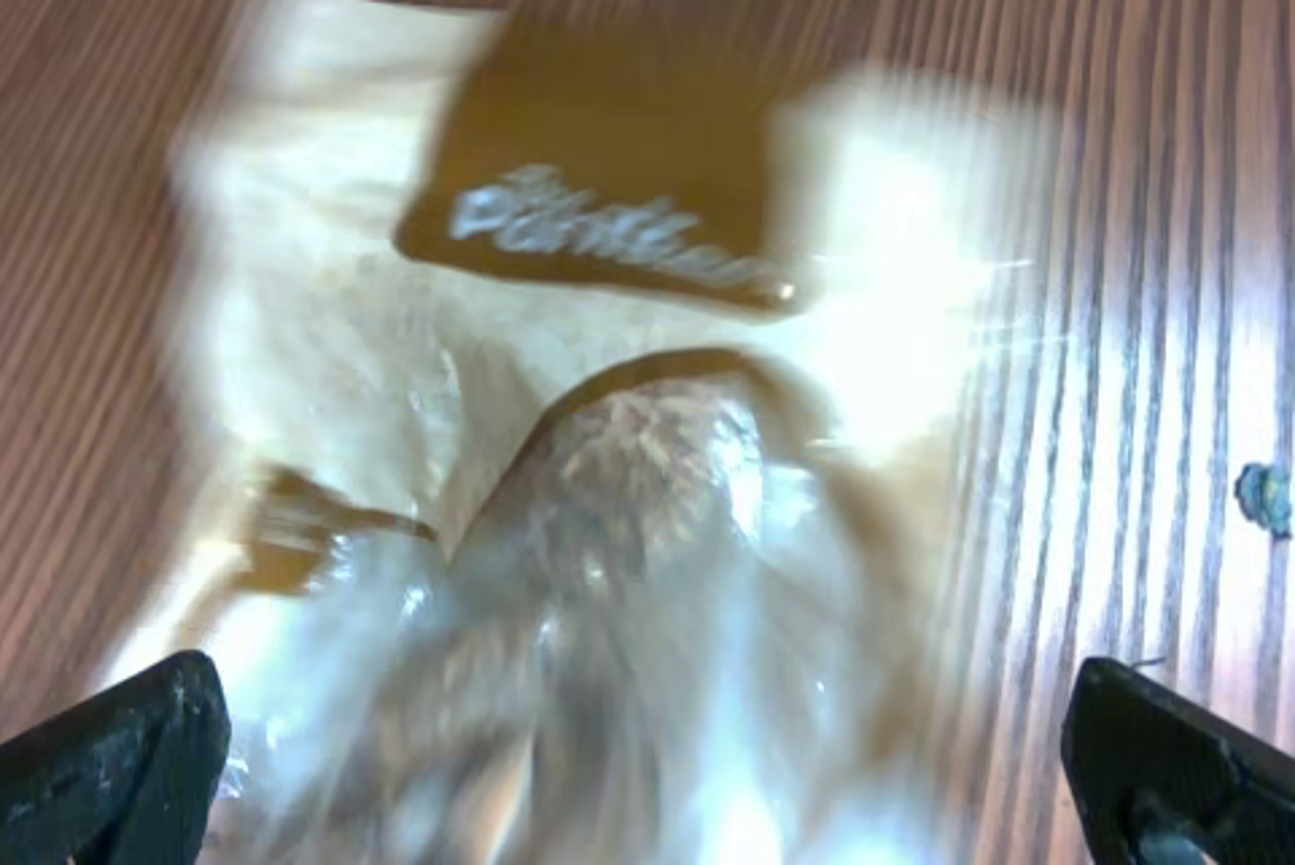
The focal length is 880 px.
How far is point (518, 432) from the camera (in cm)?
17.7
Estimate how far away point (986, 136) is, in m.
0.218
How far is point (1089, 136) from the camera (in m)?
0.224
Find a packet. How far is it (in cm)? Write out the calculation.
Location: (574, 327)
Edge pixels: (183, 412), (947, 525)
Apparent span = sqrt((947 - 183)^2 + (525 - 412)^2) = 772 px
True span: about 15.7 cm
Depth = focal length * true span / apparent span = 880 * 15.7 / 772 = 17.9 cm
